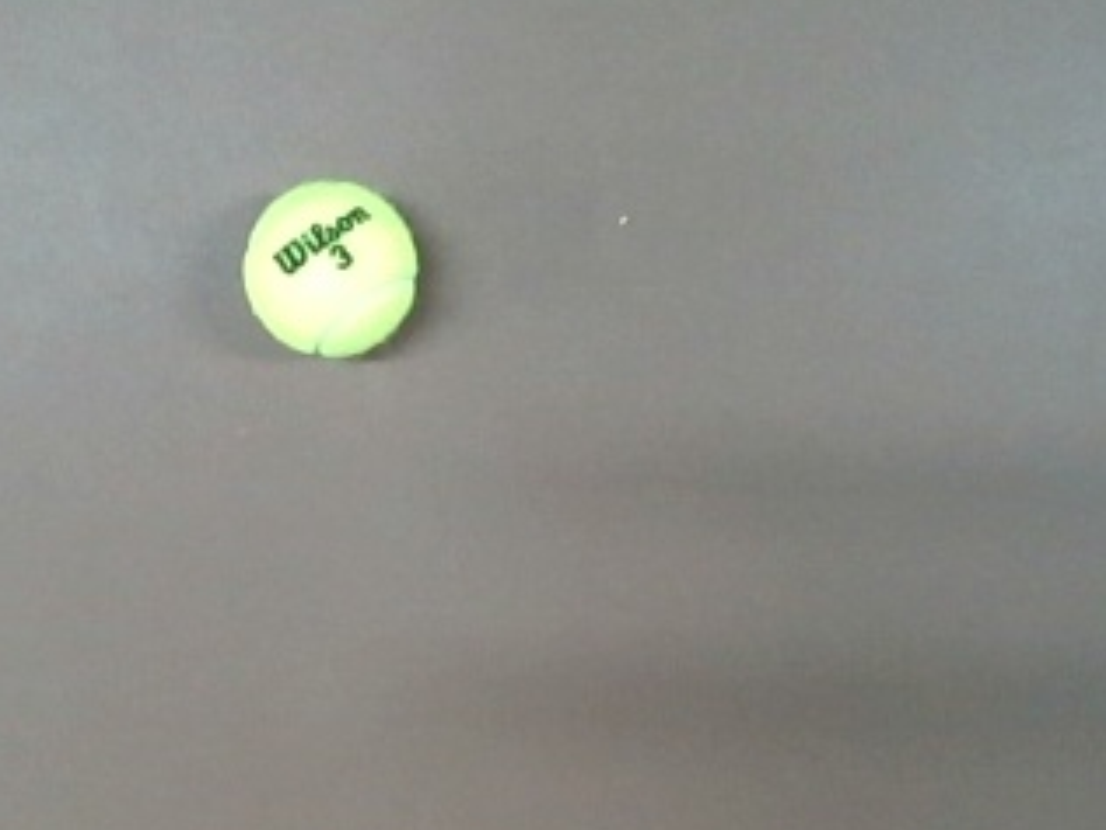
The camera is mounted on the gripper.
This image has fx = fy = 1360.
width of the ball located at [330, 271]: 67 mm.
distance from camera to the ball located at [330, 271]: 520 mm.
